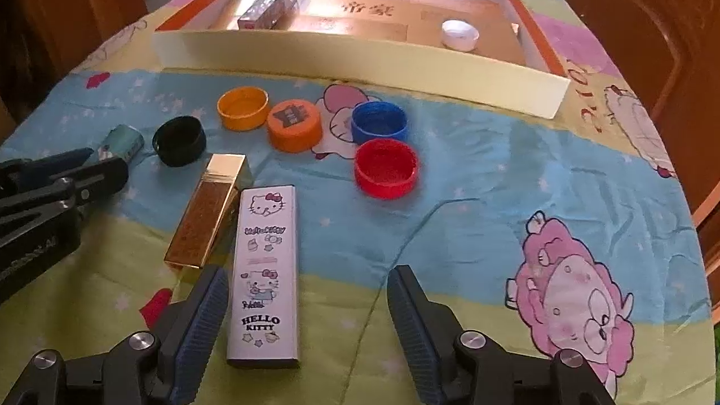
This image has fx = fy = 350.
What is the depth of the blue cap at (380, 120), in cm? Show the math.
True size ≈ 3.0 cm
Edges: (350, 123), (407, 119)
Apparent size = √((407 - 350)² + (123 - 119)²) = 57 px
Distance from the camera = focal length × true size / apparent size = 350 × 3.0 / 57 = 18.4 cm
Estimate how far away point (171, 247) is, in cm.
13.0
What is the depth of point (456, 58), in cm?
18.7
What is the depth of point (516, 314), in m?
0.12
